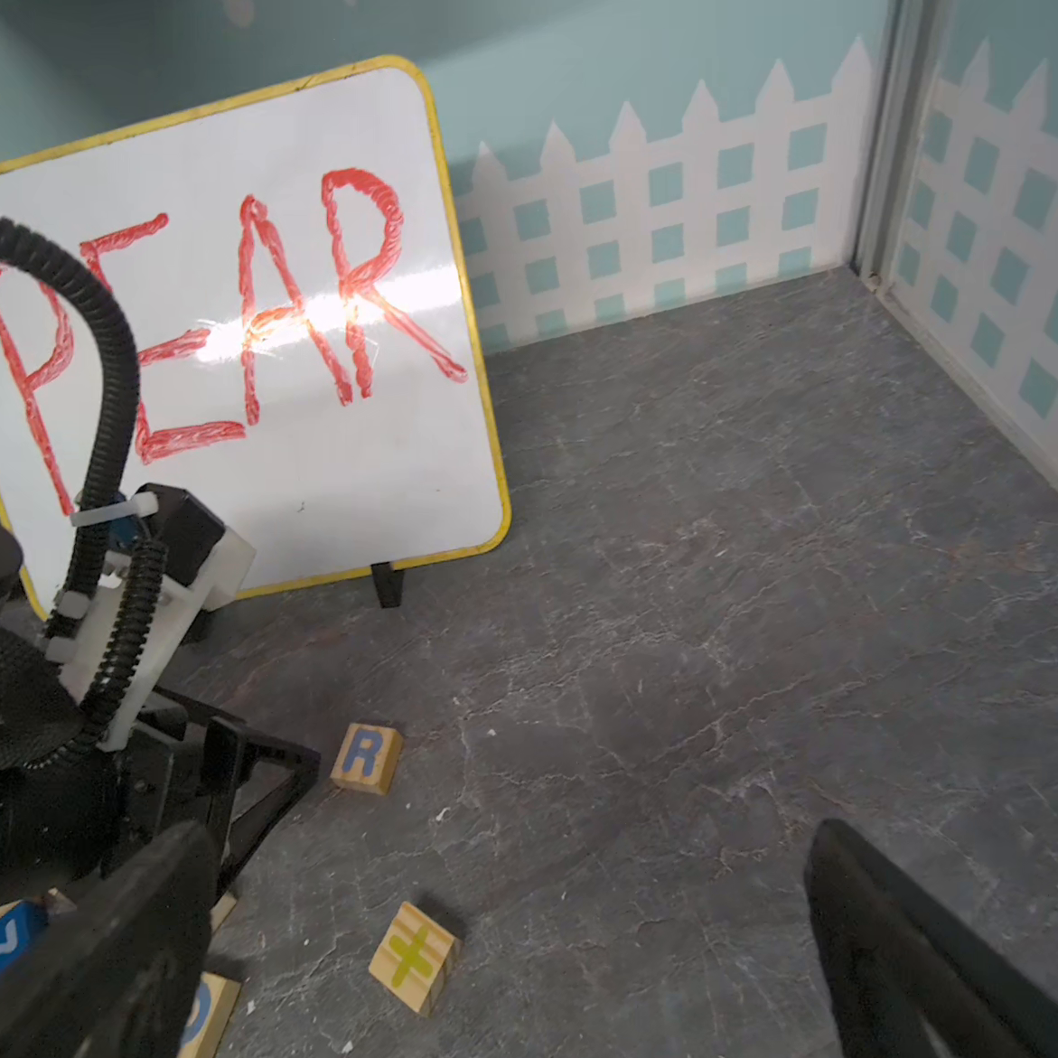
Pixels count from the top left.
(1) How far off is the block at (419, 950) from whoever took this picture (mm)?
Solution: About 270 millimetres
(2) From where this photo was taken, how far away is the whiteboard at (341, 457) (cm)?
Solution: About 40.3 centimetres
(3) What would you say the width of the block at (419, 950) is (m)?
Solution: About 0.032 metres
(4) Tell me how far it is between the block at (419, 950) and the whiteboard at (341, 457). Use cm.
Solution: About 26.6 centimetres
